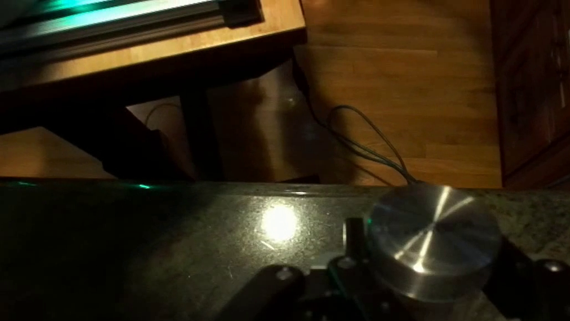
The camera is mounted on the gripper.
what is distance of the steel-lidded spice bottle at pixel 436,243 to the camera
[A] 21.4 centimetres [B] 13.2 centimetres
B
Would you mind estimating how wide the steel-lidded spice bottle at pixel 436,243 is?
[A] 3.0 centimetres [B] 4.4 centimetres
B
